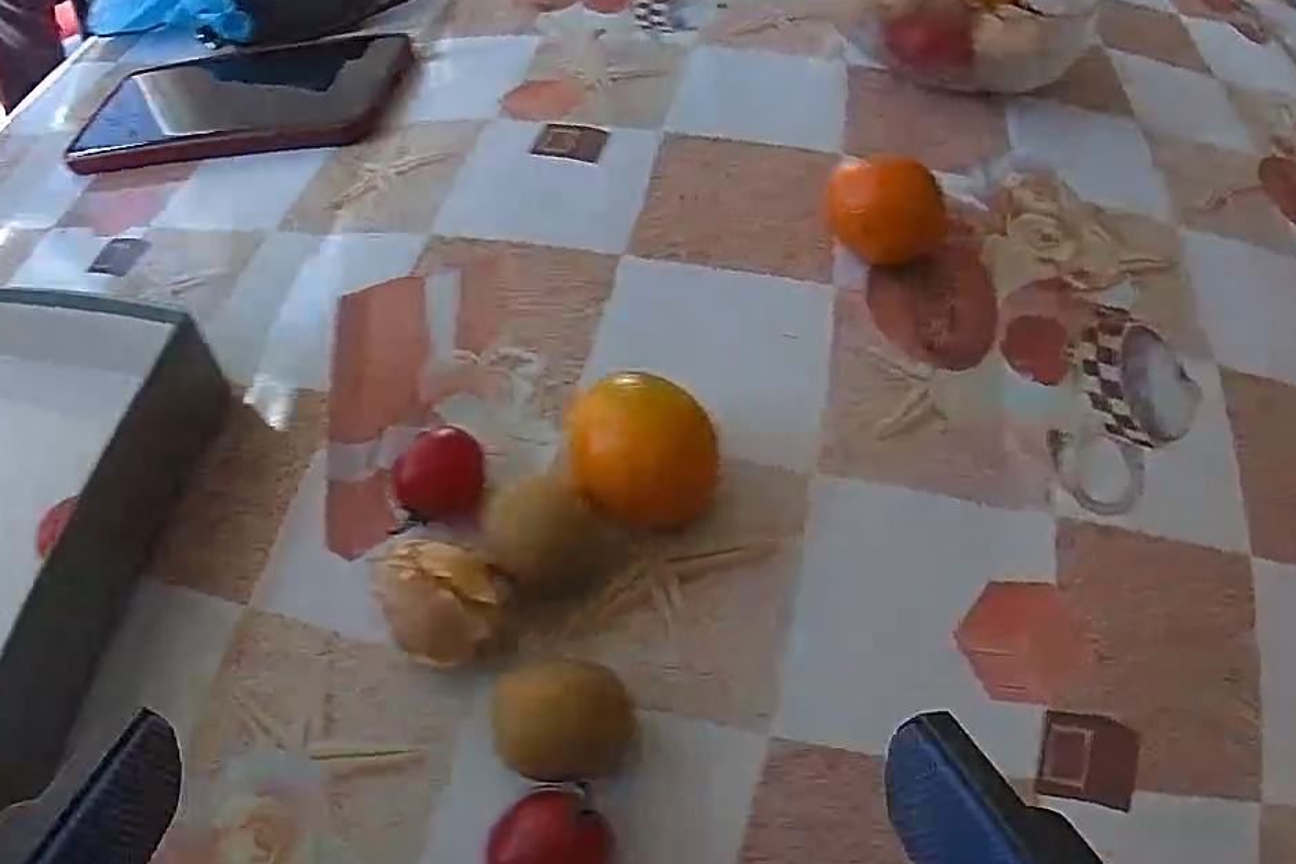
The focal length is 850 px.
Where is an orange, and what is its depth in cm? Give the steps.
Pixel: (637, 432)
Opposite edges: (642, 372), (642, 525)
Apparent span = 525 - 372 = 153 px
Real span ≈ 3.3 cm
Distance from the camera = focal length · real span / apparent span = 850 · 3.3 / 153 = 18.3 cm
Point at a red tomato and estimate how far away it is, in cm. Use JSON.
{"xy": [545, 842], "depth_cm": 14.3}
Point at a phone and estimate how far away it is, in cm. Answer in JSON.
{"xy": [299, 97], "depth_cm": 32.1}
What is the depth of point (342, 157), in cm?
30.1
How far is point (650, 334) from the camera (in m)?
0.229
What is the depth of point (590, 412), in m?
0.184
